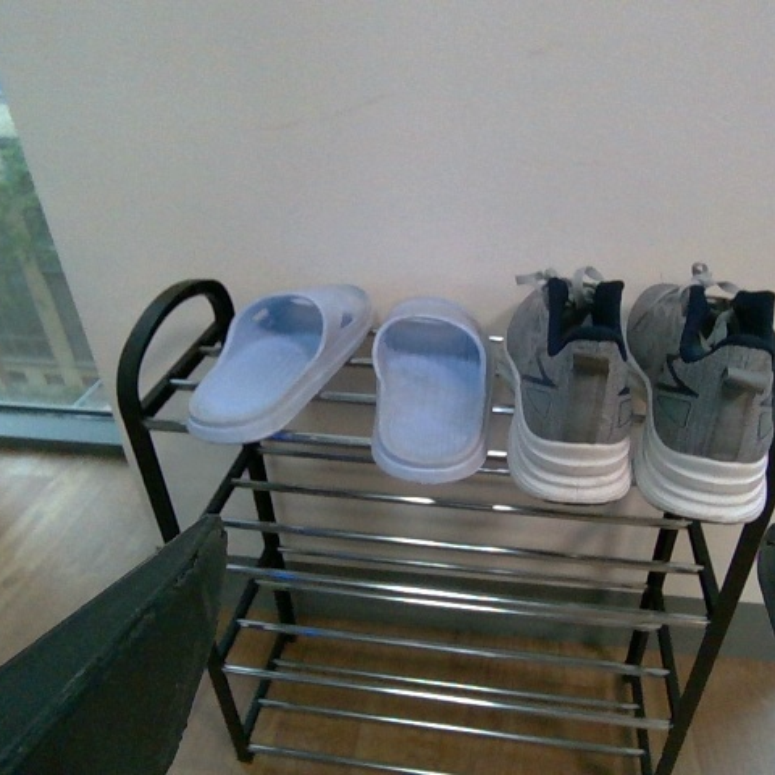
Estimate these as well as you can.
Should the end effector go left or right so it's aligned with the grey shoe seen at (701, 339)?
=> right
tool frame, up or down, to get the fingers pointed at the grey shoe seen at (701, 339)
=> down
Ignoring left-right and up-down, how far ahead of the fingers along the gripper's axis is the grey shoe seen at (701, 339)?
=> 28.7 cm
